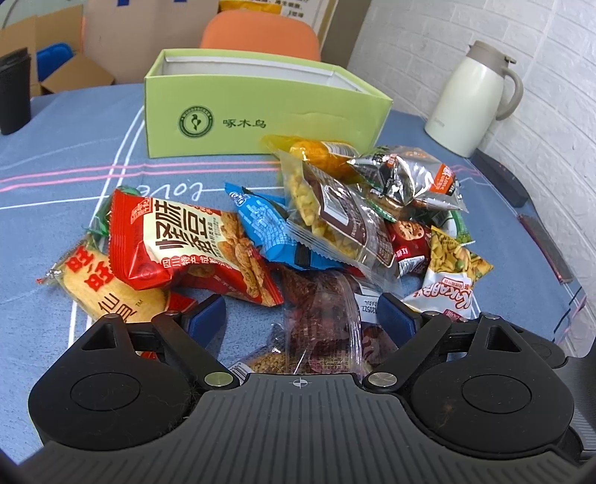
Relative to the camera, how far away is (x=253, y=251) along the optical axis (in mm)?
174

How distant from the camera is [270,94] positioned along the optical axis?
253 millimetres

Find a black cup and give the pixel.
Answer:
(13, 89)

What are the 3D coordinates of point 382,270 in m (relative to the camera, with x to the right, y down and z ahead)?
(0.052, 0.025, 0.180)

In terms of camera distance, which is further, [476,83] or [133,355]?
[476,83]

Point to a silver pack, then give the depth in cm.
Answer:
(405,178), 23.6 cm

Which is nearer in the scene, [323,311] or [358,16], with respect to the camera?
[323,311]

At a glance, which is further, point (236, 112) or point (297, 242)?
point (236, 112)

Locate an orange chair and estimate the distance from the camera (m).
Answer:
(260, 33), 0.615 m

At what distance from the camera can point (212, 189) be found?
0.244 m

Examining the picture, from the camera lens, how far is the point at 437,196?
22.3cm

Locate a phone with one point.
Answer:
(548, 249)

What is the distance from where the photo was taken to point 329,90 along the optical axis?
0.891ft

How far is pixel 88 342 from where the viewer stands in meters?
0.065

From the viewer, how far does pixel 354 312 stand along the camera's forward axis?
14.6 centimetres

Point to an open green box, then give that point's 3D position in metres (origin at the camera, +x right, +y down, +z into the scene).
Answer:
(260,119), at (-0.046, -0.119, 0.271)

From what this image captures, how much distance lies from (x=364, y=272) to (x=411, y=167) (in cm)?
12.2

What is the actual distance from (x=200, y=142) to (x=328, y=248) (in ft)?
0.620

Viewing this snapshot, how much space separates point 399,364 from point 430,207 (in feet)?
0.625

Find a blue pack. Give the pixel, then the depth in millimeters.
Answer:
[268,231], 170 millimeters

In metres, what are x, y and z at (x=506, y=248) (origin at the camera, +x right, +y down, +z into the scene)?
(0.284, 0.021, 0.315)

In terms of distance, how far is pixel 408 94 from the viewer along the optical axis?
2.507 feet

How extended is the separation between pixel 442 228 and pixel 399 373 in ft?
0.759
